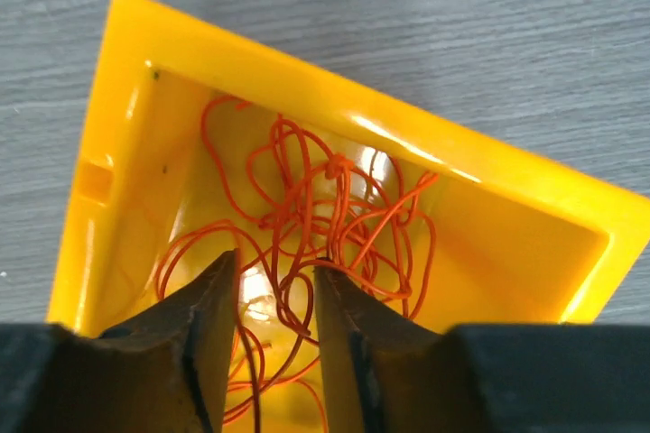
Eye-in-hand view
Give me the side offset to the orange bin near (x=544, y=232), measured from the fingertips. right by 0.070 metres
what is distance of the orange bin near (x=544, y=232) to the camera approximately 0.099 metres
